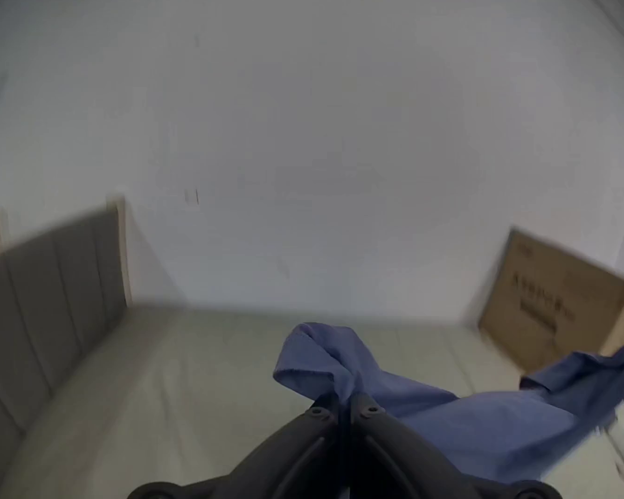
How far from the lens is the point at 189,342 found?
687 millimetres

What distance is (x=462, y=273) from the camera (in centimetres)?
97.1

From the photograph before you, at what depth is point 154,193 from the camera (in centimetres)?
79.1

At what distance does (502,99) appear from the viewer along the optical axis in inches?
30.28

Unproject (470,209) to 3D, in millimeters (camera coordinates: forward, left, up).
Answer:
(893, -601, 173)

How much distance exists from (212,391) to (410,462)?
0.597 meters

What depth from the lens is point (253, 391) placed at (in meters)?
0.543

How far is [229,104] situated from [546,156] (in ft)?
4.251

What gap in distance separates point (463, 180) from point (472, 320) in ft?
2.138

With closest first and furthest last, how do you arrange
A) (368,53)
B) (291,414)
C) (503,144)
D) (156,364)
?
1. (291,414)
2. (156,364)
3. (368,53)
4. (503,144)

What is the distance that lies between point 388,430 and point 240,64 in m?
0.950

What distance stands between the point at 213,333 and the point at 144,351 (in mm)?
220

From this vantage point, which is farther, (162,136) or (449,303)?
(449,303)

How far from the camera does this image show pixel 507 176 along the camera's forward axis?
860 millimetres

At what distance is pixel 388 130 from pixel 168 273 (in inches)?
35.08

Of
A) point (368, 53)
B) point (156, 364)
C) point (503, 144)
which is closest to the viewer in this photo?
point (156, 364)

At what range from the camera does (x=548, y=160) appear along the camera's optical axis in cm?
84.2

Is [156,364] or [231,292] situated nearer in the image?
[156,364]

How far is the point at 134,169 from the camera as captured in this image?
0.760 metres

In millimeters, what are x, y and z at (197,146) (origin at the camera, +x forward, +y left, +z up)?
(769, 364, 333)

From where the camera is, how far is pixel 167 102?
0.717 metres

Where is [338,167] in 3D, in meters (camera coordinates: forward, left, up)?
(0.824, -0.079, 0.264)
